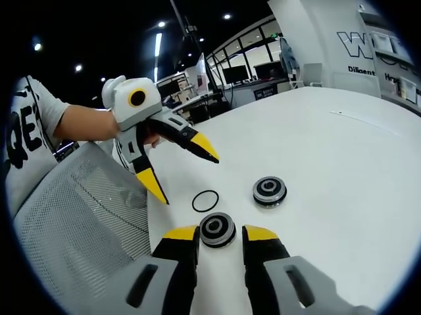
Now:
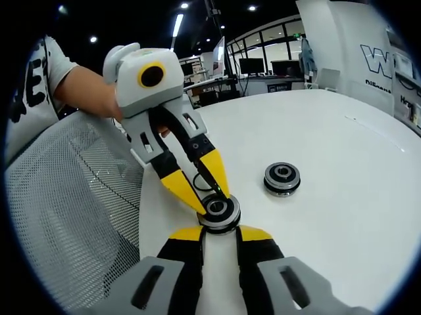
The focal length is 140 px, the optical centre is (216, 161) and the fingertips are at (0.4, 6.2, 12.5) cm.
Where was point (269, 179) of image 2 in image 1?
[257, 195]
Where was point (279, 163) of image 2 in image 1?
[265, 178]
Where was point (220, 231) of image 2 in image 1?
[219, 245]
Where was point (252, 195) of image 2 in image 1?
[244, 210]
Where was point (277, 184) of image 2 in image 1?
[265, 198]
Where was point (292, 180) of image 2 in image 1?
[278, 191]
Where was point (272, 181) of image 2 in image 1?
[259, 196]
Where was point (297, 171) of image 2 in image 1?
[282, 182]
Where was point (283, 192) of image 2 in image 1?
[273, 204]
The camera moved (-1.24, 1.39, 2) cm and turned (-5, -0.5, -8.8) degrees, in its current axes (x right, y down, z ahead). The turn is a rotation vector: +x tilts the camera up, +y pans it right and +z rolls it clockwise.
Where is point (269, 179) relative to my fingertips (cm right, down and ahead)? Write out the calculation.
In image 1: (257, 195)
Lens distortion: too large to triangulate
Estimated depth ≈ 14.3 cm
Right of the camera ≈ 5.8 cm
Down from the camera ≈ 2.0 cm
From the fingertips = (right, down, depth) - fingertips = (5.8, 2.0, 14.3) - (0.4, 6.2, 12.5) = (5.4, -4.2, 1.8) cm
If I closed now, would that point be between the fingertips? no
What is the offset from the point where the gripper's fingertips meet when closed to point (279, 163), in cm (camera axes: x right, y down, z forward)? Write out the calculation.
In image 1: (265, 178)
Lens distortion: too large to triangulate
Estimated depth ≈ 15.8 cm
Right of the camera ≈ 7.8 cm
Down from the camera ≈ 0.3 cm
From the fingertips = (right, down, depth) - fingertips = (7.8, 0.3, 15.8) - (0.4, 6.2, 12.5) = (7.4, -5.9, 3.3) cm
If I closed now, would that point be between the fingertips? no
